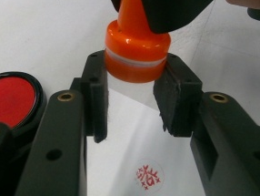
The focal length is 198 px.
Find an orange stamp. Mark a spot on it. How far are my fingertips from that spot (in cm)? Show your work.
Where the fingertips would meet: pixel (127, 78), depth ≈ 10.8 cm
Orange stamp: pixel (135, 54), depth ≈ 7.7 cm
Forward = object depth - fingertip depth = 7.7 - 10.8 = -3.1 cm
Right of the fingertips ≈ 0.2 cm
Down from the fingertips ≈ -0.8 cm
Total distance = √(forward² + right² + down²) = √((-3.1)² + 0.2² + (-0.8)²) = 3.2 cm
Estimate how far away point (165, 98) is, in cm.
9.3
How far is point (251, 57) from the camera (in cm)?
20.7
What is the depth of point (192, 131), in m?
0.09
